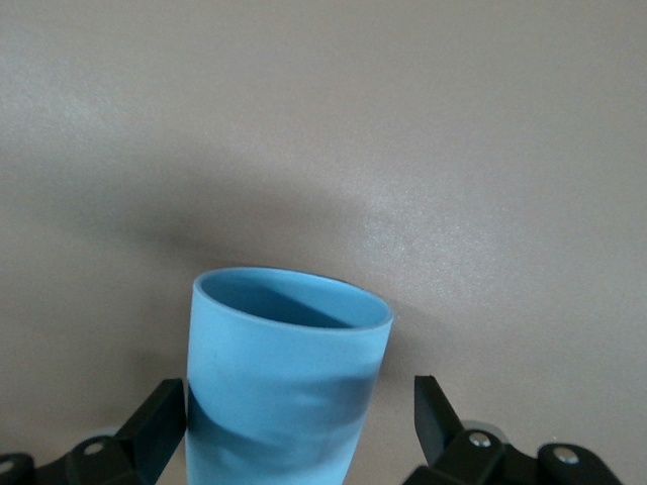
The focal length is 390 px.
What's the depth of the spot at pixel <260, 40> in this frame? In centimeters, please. around 18.4 centimeters
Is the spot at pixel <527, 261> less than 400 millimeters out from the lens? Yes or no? yes
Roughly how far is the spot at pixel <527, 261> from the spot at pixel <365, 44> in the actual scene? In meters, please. around 0.131 meters
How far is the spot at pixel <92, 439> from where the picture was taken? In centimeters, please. around 10.9 centimeters
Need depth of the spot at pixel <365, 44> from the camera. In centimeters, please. around 18.5 centimeters
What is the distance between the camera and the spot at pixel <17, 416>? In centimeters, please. around 19.1 centimeters
